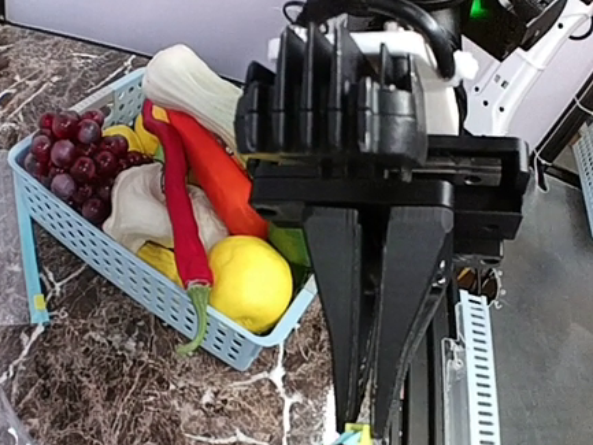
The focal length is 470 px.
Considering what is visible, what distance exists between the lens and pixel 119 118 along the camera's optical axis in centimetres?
49.3

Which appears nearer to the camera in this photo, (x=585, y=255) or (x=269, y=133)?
(x=269, y=133)

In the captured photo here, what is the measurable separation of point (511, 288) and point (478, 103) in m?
0.25

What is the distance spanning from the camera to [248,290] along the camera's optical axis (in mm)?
340

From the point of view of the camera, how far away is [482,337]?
494 mm

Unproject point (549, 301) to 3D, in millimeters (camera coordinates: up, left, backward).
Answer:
(-108, -340, -564)

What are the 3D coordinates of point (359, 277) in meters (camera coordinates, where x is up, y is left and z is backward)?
(-0.018, -0.021, -0.153)

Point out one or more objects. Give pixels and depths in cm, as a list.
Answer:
- white stalk (195, 91): 38.1 cm
- red chili (181, 214): 36.0 cm

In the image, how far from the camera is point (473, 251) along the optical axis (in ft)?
0.58

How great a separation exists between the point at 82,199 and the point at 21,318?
0.12 metres

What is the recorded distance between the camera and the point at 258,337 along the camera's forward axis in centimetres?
33.4

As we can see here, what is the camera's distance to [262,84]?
85mm

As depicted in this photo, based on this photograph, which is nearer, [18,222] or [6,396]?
[6,396]

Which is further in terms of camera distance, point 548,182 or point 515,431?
point 548,182

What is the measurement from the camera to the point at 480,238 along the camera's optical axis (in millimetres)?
170

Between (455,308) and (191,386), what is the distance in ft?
1.00

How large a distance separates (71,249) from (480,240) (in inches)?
14.72

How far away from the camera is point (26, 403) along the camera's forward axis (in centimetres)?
32.1
